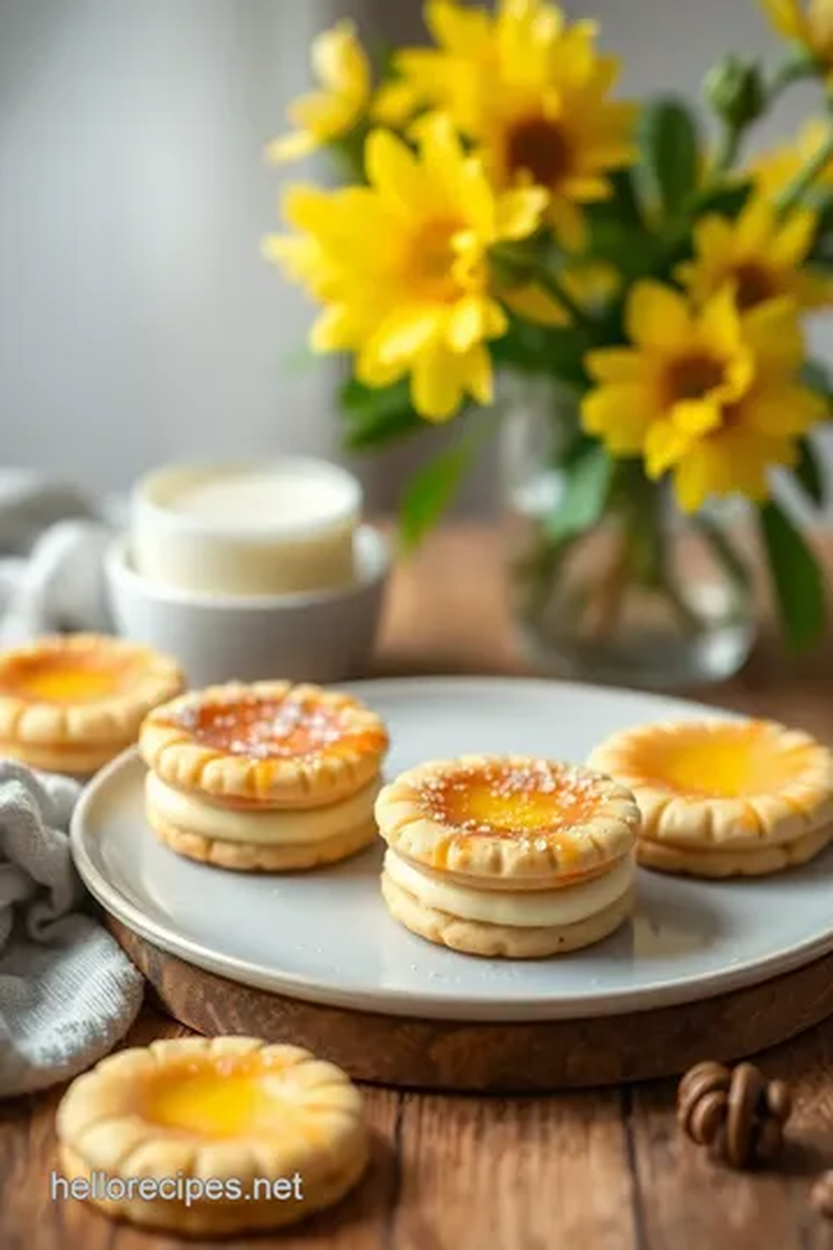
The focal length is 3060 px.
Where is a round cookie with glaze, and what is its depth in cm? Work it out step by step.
Pixel: (216, 1133)
Edges: (56, 1126), (366, 1140)
Size in pixels = √((366 − 56)² + (1140 − 1126)²) = 310 px
Real size ≈ 7.2 cm
Distance = focal length × real size / size in pixels = 3060 × 7.2 / 310 = 71.1 cm
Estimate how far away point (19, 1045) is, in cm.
75.7
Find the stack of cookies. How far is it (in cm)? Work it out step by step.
Pixel: (507, 855)
Edges: (387, 843), (632, 866)
Size in pixels = √((632 − 387)² + (866 − 843)²) = 246 px
Real size ≈ 6.3 cm
Distance = focal length × real size / size in pixels = 3060 × 6.3 / 246 = 78.4 cm
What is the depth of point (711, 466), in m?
0.913
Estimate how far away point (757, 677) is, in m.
1.037
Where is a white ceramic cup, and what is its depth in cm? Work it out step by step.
Pixel: (255, 621)
Edges: (114, 619), (378, 621)
Size in pixels = √((378 − 114)² + (621 − 619)²) = 264 px
Real size ≈ 8.4 cm
Distance = focal length × real size / size in pixels = 3060 × 8.4 / 264 = 97.4 cm
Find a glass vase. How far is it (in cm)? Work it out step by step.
Pixel: (616, 568)
Edges: (505, 387), (713, 681)
Size in pixels = √((713 − 505)² + (681 − 387)²) = 360 px
Real size ≈ 12.1 cm
Distance = focal length × real size / size in pixels = 3060 × 12.1 / 360 = 102.8 cm
